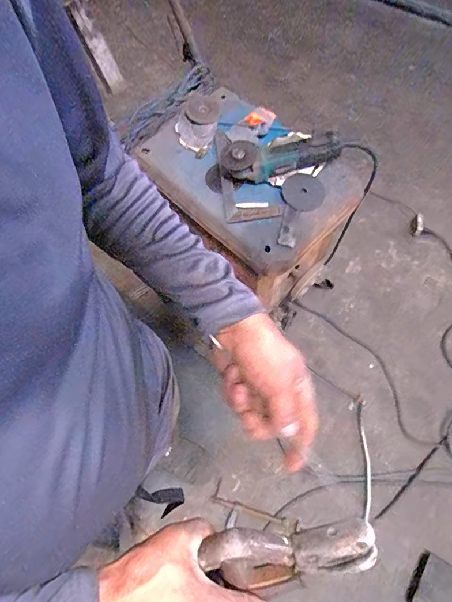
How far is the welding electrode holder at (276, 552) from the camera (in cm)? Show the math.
Edges: (198, 562), (377, 550)
Real size ≈ 16.8 cm
Size in the image = √((377 - 198)² + (562 - 550)²) = 179 px
Focal length ≈ 400 px
Depth = focal length · real size / size in the image = 400 · 16.8 / 179 = 37.5 cm
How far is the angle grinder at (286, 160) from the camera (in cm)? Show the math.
Edges: (218, 165), (340, 152)
Real size ≈ 30.1 cm
Size in the image = √((340 - 218)² + (165 - 152)²) = 123 px
Depth = focal length · real size / size in the image = 400 · 30.1 / 123 = 97.9 cm
